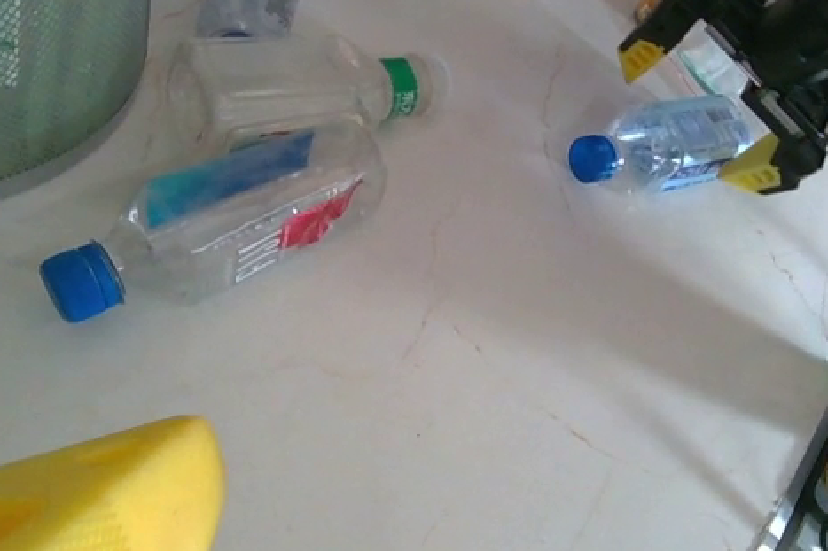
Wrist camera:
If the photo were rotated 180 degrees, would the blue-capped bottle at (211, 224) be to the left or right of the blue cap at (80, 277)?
left
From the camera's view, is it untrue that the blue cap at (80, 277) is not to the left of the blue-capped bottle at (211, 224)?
yes
